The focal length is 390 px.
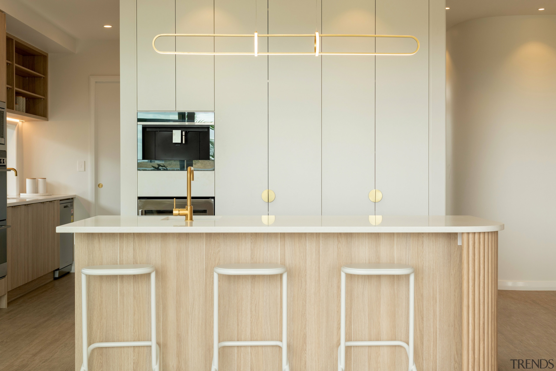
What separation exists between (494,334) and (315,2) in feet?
9.28

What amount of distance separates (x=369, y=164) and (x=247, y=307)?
1.75m

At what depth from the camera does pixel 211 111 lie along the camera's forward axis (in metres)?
3.42

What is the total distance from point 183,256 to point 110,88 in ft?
11.6

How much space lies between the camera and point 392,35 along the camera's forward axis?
245 centimetres

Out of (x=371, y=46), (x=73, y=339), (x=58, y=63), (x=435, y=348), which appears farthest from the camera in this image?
(x=58, y=63)

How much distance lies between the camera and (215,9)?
338cm

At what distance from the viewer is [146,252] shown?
226cm

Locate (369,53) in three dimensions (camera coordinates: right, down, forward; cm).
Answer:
(55, -79, 236)

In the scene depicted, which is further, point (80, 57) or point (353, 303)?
point (80, 57)

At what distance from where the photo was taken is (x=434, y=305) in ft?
7.37

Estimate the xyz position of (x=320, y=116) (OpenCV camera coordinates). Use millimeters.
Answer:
(372, -597, 3414)

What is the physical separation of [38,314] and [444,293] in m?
3.29

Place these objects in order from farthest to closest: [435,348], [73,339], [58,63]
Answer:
[58,63], [73,339], [435,348]

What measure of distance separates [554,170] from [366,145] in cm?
236

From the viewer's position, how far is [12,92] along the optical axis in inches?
167

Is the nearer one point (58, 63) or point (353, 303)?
point (353, 303)

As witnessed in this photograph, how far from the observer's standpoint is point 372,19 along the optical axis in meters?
3.40

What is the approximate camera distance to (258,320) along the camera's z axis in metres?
2.26

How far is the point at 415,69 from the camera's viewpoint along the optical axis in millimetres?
3402

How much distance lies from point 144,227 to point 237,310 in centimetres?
71

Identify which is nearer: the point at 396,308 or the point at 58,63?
the point at 396,308

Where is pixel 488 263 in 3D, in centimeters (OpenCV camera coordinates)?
(110, 41, 207)
